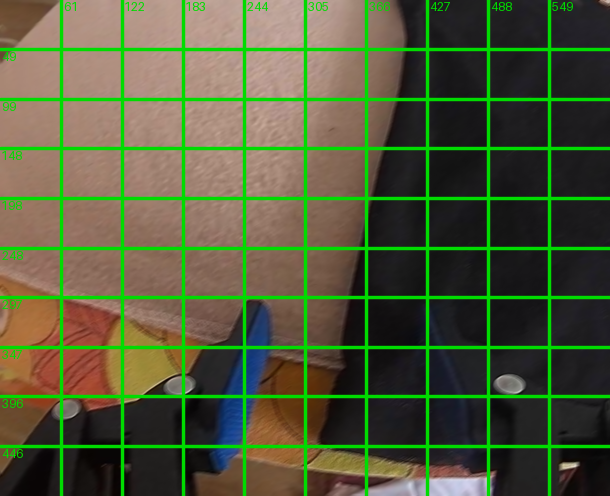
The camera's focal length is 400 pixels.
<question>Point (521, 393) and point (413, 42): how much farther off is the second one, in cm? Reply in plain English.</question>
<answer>About 11.8 centimeters further away.</answer>
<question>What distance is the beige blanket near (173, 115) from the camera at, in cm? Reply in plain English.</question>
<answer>Estimated at 15.3 centimeters.</answer>
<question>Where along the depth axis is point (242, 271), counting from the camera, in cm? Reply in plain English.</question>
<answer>Somewhere near 13.2 centimeters.</answer>
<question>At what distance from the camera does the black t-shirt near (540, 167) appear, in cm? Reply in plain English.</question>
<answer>That's 17.0 centimeters.</answer>
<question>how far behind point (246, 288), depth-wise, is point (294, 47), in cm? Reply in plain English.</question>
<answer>It's 5.2 centimeters deeper.</answer>
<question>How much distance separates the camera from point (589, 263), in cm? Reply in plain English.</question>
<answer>It's about 15.1 centimeters away.</answer>
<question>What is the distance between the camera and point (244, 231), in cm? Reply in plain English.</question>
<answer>It's roughly 13.8 centimeters from the lens.</answer>
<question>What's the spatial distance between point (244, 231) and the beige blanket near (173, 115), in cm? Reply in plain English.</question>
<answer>It comes to 6.1 centimeters.</answer>
